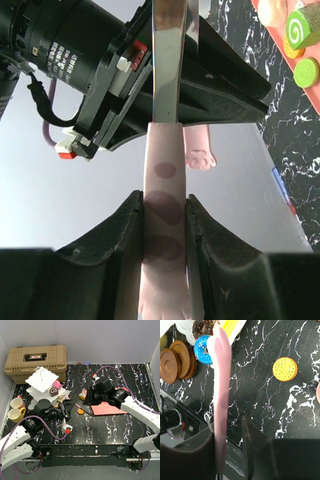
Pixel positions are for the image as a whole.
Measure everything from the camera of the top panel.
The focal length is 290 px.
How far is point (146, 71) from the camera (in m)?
0.162
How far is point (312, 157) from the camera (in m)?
0.520
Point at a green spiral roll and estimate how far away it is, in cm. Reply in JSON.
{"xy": [307, 24], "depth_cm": 36.6}
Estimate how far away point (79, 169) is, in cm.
76.3
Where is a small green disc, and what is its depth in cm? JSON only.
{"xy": [307, 72], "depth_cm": 43.2}
